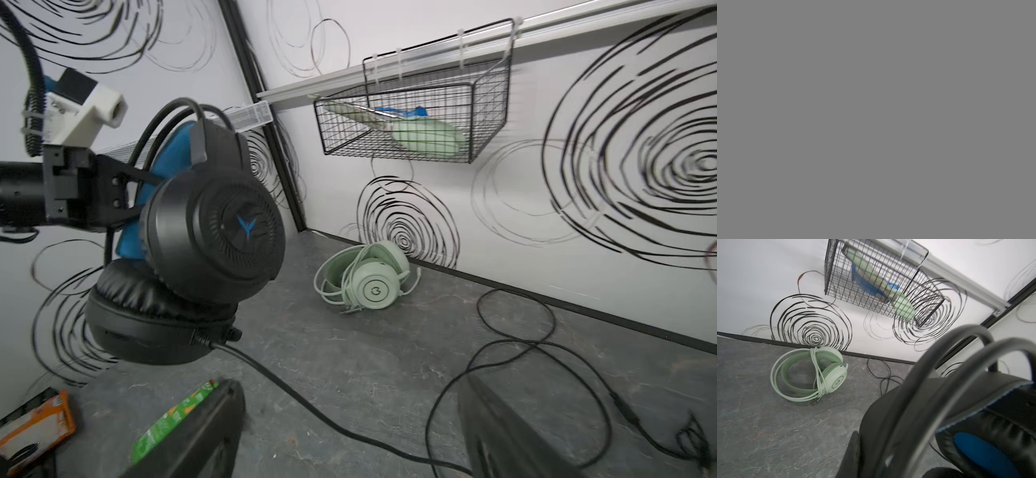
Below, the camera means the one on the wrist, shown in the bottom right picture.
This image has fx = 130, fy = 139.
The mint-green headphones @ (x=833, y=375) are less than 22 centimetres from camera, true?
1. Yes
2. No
2
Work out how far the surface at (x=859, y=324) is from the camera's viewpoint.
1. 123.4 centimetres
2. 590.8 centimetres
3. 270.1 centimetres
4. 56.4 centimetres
4
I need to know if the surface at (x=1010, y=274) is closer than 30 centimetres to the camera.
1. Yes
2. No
2
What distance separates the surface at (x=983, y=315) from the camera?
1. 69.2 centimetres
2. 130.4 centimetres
1
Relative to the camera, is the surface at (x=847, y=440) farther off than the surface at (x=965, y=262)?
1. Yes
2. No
2
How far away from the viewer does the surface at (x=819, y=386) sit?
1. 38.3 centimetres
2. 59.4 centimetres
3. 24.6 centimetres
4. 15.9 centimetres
1
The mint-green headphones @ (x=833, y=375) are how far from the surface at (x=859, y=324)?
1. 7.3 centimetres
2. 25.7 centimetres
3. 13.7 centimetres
2
